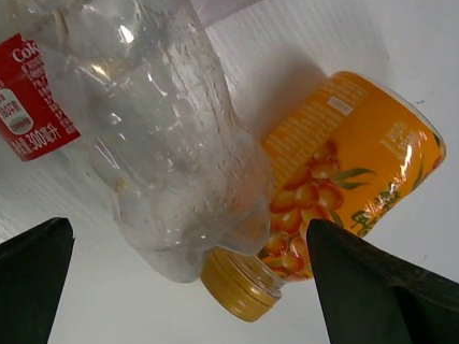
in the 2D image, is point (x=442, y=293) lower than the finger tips yes
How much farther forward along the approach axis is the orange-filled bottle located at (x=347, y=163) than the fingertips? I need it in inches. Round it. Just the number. 1
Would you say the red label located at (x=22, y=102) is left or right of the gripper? left
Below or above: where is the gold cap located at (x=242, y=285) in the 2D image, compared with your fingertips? below
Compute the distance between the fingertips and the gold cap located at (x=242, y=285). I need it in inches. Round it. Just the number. 2
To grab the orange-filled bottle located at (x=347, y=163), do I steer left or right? right
